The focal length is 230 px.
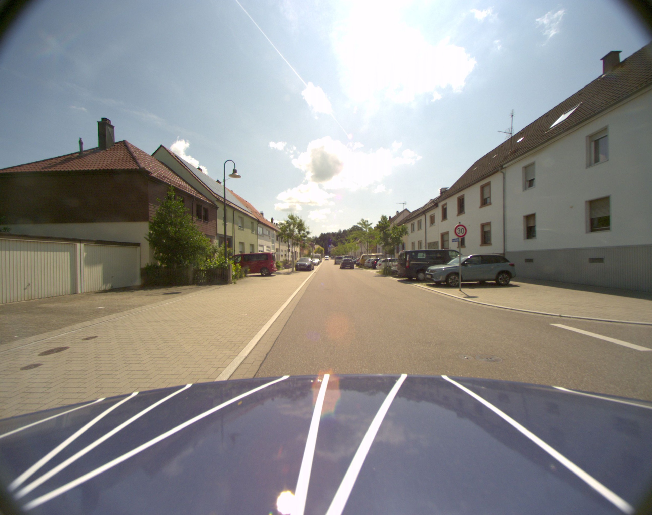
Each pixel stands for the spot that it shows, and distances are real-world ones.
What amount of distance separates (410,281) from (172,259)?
14571 mm

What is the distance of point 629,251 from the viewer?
9.11 meters

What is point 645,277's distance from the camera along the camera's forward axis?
8.68 meters

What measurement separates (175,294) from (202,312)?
4.31 metres

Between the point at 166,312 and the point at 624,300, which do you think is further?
the point at 624,300

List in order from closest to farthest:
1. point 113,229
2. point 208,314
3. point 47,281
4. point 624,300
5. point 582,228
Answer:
point 208,314 → point 624,300 → point 47,281 → point 582,228 → point 113,229

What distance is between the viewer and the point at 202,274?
12829mm

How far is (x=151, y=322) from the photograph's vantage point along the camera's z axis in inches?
230

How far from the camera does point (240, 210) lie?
25.1m

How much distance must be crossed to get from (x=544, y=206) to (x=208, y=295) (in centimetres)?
1813

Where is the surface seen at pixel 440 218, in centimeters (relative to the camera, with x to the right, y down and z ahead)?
(1252, -456, 2537)

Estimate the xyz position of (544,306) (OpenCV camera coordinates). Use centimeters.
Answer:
(713, 151, 753)

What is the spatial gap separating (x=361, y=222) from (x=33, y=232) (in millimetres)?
32054

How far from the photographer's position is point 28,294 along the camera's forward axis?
26.9 ft

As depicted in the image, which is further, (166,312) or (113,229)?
(113,229)

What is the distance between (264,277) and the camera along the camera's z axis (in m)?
18.2

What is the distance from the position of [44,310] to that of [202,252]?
285 inches

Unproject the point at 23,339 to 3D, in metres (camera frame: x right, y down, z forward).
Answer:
(-6.19, 1.62, 4.66)

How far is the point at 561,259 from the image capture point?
11.8m

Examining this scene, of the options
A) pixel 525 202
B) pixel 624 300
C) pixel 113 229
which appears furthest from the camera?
pixel 525 202

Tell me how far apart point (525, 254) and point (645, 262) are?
17.8ft

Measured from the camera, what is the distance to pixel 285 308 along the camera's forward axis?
297 inches

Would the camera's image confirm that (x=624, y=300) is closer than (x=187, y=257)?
Yes
